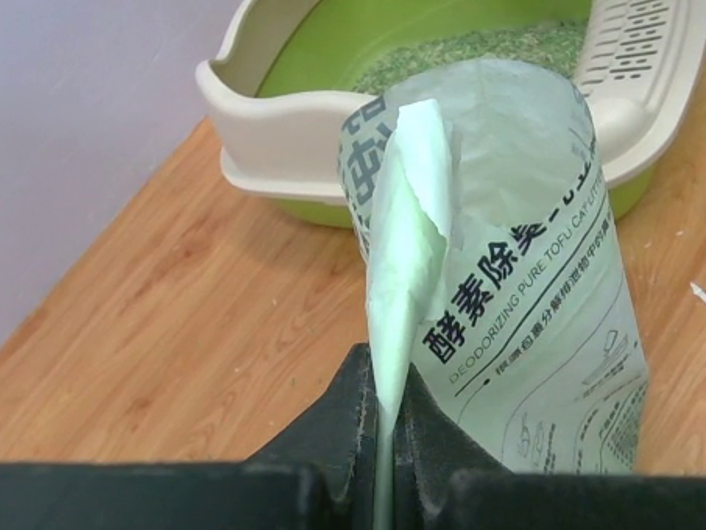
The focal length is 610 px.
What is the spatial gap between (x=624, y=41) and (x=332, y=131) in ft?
0.638

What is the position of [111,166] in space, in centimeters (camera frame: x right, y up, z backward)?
(-26.7, 10.9, -69.5)

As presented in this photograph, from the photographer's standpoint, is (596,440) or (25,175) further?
(25,175)

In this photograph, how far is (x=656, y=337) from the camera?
35.6 centimetres

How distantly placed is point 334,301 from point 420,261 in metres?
0.369

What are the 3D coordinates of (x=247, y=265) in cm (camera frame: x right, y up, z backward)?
(-9.6, -0.1, -56.3)

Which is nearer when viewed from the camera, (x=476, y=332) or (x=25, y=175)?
(x=476, y=332)

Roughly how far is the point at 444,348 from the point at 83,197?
620 millimetres

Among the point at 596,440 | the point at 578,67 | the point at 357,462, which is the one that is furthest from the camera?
the point at 578,67

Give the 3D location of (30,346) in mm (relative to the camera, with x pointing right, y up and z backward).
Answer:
(-335, -85, -645)

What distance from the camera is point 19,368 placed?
24.89 inches

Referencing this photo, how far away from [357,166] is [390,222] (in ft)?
0.290

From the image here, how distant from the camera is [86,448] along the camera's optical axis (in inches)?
20.64

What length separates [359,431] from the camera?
0.092m

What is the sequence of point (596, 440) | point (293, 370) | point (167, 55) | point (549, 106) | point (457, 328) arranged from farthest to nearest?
point (167, 55) > point (293, 370) > point (596, 440) > point (549, 106) > point (457, 328)

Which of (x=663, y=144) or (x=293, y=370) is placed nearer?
(x=663, y=144)

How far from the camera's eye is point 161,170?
0.726 metres

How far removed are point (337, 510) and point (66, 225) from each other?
71.4 centimetres

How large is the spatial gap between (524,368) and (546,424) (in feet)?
0.110

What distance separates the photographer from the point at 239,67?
0.506 metres

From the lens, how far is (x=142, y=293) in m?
0.611

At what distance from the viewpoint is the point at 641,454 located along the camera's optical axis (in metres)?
0.324

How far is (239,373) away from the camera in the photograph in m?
0.495
